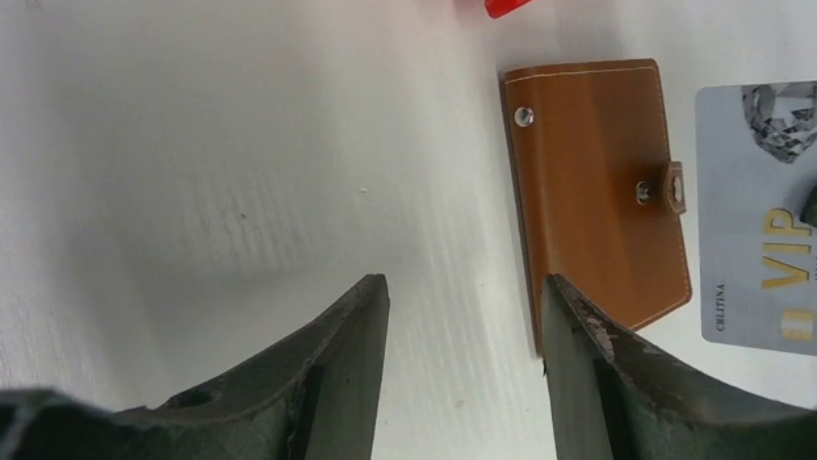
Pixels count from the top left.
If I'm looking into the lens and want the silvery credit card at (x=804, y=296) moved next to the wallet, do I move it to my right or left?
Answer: right
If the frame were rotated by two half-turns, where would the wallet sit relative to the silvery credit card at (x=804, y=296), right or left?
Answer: left
